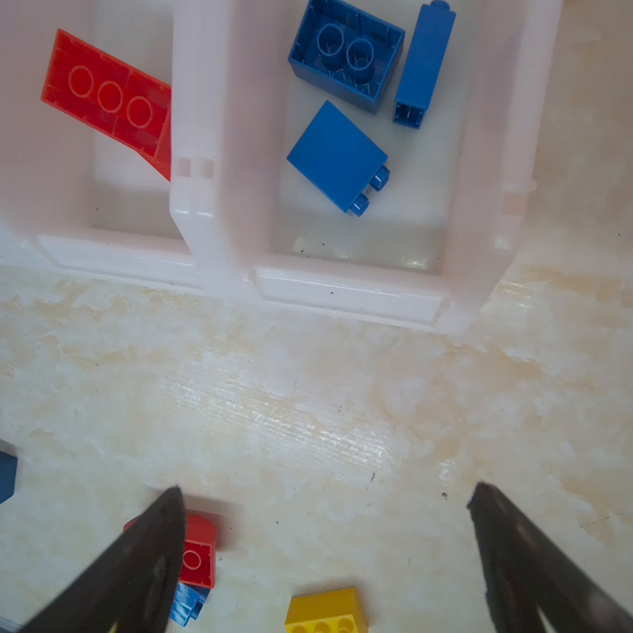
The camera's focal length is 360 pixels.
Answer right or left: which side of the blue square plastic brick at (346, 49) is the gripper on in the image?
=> Left.
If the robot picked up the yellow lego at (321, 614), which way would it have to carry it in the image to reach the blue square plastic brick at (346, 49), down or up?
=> Up.
